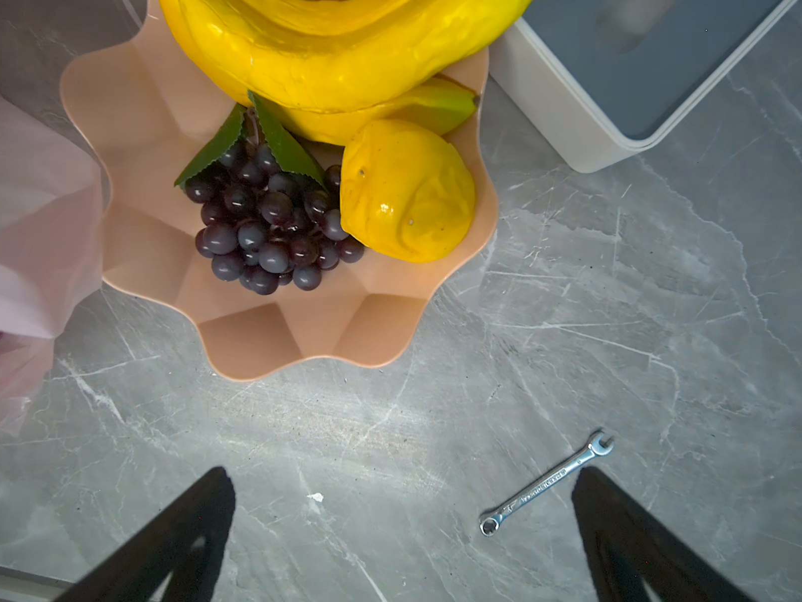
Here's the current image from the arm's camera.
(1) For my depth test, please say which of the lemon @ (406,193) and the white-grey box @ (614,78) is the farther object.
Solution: the white-grey box
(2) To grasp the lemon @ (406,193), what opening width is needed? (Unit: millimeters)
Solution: about 75mm
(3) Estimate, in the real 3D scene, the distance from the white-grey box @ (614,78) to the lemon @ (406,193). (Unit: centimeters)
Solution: about 14.9cm
